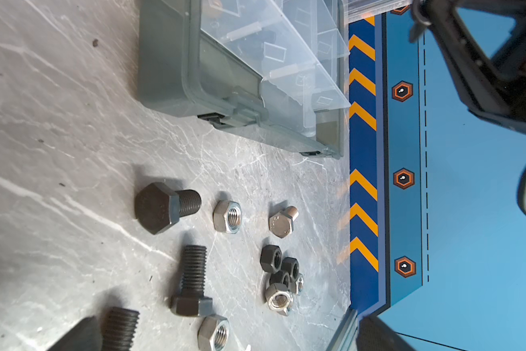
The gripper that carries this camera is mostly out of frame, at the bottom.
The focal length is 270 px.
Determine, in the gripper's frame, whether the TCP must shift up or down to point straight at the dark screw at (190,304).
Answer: Down.
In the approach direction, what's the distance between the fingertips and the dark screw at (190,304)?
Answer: 5.4 cm.
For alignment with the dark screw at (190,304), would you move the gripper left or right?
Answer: Left.
